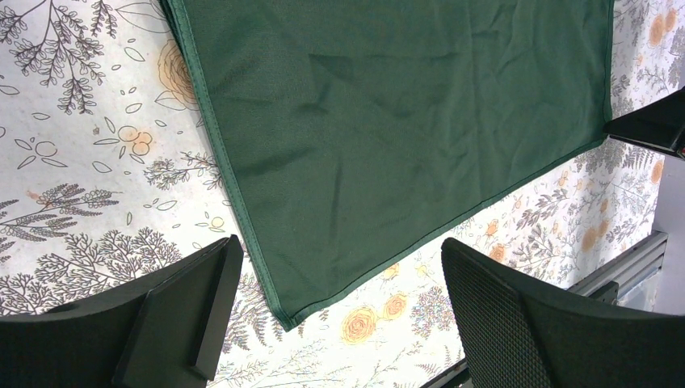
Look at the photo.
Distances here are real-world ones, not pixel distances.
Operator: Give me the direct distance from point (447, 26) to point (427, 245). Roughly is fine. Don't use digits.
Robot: nineteen centimetres
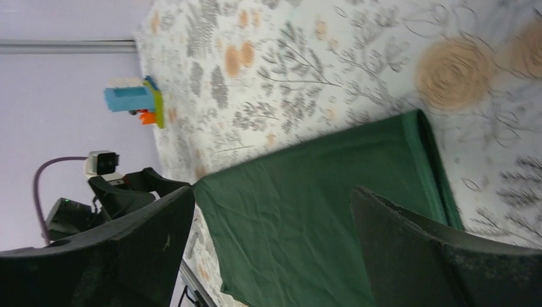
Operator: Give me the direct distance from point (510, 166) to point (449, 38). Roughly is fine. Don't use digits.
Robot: seven centimetres
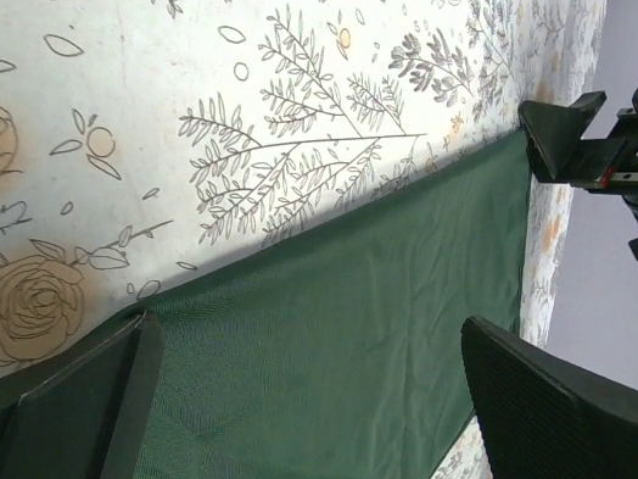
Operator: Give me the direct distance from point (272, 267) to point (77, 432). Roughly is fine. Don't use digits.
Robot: ten centimetres
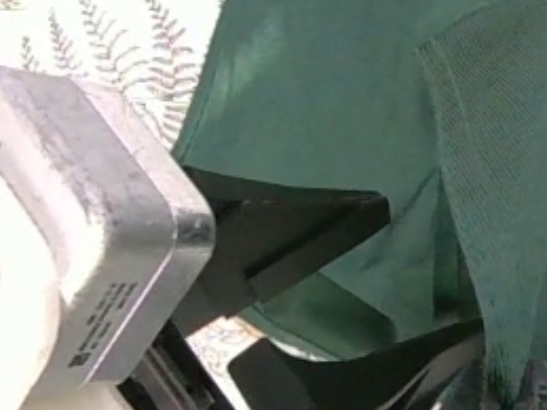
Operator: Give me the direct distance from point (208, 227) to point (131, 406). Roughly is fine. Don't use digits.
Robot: five centimetres
